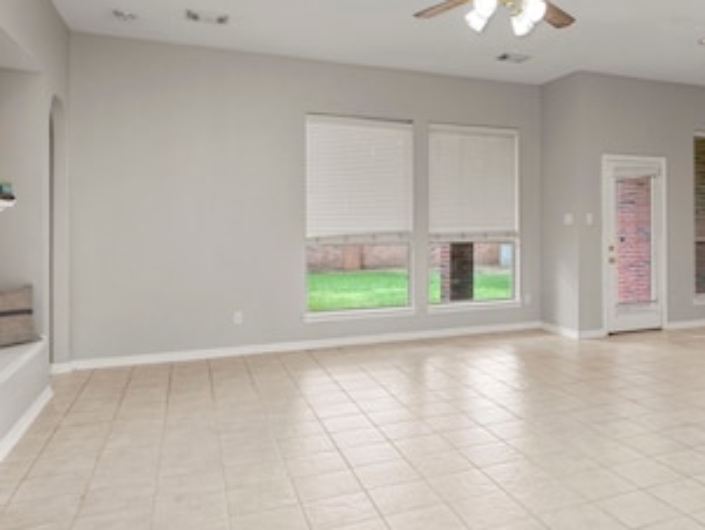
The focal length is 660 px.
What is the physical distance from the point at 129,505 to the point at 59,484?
52 cm

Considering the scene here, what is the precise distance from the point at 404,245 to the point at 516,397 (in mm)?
2756

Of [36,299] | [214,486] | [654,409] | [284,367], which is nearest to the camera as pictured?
[214,486]

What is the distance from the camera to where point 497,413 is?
14.2 ft

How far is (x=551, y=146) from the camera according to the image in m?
7.23

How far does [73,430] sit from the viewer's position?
4.62m

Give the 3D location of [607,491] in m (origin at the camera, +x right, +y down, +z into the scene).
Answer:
(1.21, 1.07, 2.99)

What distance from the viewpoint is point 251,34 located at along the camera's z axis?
19.6 ft

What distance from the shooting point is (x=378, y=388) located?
17.0 feet

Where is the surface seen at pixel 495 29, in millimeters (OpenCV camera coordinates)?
(1216, -1994, 5350)

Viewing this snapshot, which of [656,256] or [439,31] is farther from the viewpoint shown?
[656,256]

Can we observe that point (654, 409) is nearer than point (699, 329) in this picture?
Yes

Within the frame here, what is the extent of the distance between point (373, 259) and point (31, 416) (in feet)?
11.4

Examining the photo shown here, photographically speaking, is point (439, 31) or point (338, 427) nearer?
point (338, 427)

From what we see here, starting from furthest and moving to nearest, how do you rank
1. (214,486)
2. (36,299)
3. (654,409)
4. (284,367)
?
1. (284,367)
2. (36,299)
3. (654,409)
4. (214,486)

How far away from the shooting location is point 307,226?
680cm

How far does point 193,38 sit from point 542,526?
5.15 meters

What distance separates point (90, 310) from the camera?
6.35 m

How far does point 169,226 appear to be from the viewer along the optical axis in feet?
21.3

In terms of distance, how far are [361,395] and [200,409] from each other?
1082 millimetres

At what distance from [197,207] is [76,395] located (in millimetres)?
1906

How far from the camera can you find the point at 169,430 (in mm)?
4489

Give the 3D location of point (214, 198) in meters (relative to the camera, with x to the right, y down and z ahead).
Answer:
(-1.20, -0.64, 6.58)
